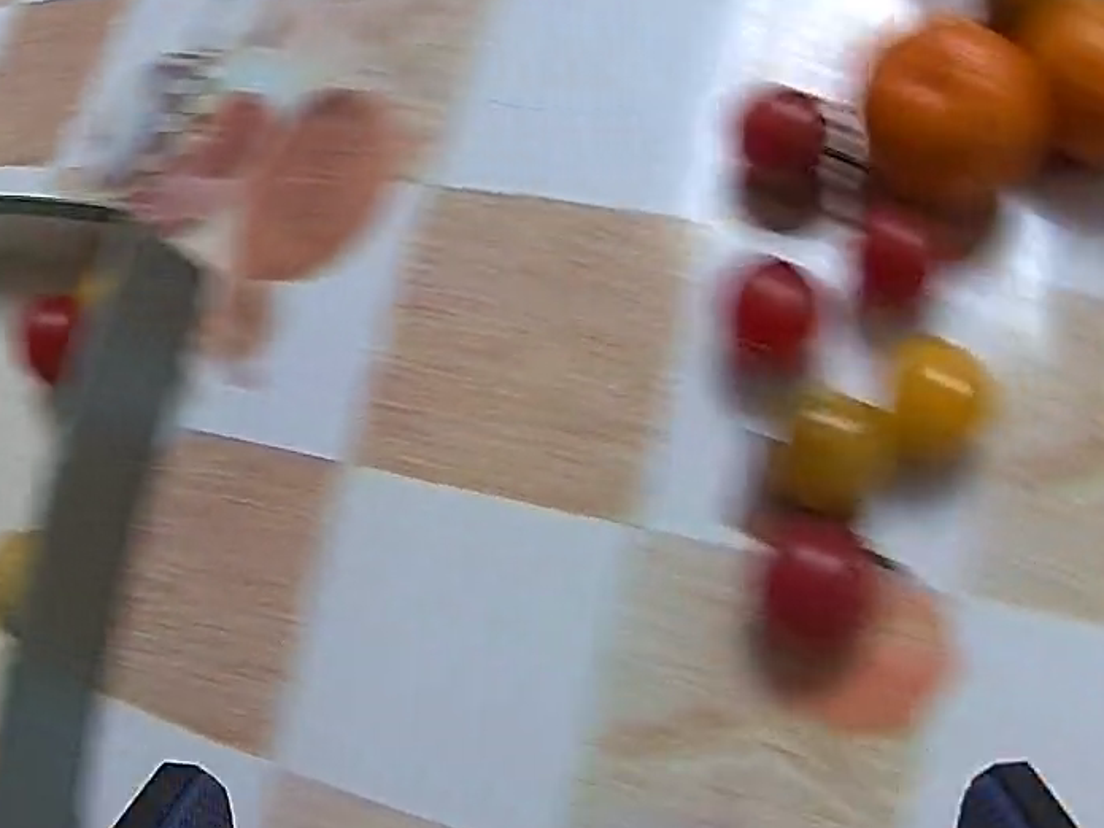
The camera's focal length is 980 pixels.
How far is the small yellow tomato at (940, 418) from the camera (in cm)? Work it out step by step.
True size ≈ 2.3 cm
Edge pixels: (940, 337), (940, 464)
Size in the image = 464 - 337 = 127 px
Distance from the camera = focal length * true size / size in the image = 980 * 2.3 / 127 = 17.7 cm
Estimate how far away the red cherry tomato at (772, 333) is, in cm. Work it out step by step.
True size ≈ 2.1 cm
Edge pixels: (770, 374), (776, 260)
Size in the image = sqrt((776 - 770)^2 + (374 - 260)^2) = 114 px
Distance from the camera = focal length * true size / size in the image = 980 * 2.1 / 114 = 18.1 cm
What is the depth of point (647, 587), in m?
0.186
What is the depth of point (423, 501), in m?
0.199
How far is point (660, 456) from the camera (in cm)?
19.0
